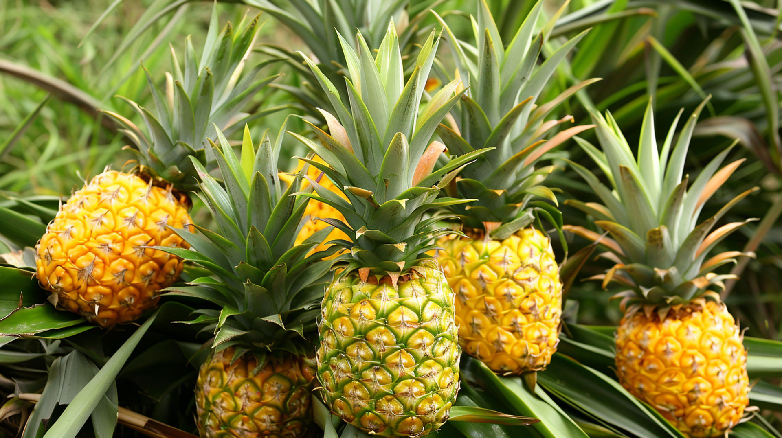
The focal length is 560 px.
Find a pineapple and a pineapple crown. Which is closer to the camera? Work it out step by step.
Pineapple: at (146, 194), depth ~ 52.1 cm
Pineapple crown: at (385, 156), depth ~ 41.0 cm
Comparison: 41.0 < 52.1
Closer: pineapple crown
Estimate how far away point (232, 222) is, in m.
0.45
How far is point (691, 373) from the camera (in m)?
0.52
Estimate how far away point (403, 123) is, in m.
0.42
